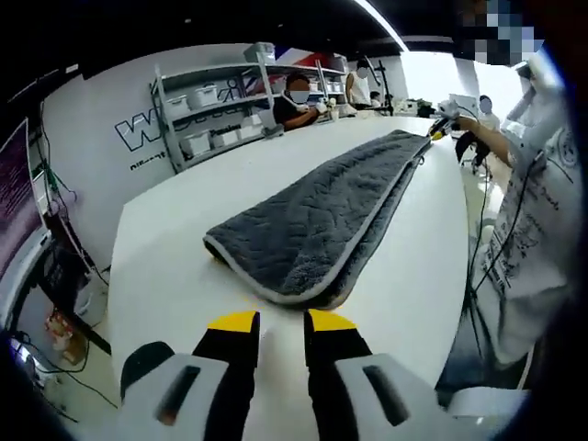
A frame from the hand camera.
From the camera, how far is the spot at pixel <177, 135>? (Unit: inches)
Around 87.1 inches.

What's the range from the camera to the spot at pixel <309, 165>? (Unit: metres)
It's 0.443 metres away.

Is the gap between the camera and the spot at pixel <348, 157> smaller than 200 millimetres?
No

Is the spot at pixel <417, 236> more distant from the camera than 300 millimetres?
No

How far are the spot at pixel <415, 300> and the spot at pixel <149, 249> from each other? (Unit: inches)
approx 14.6 inches

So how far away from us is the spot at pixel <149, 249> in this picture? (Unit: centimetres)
About 27.1 centimetres.

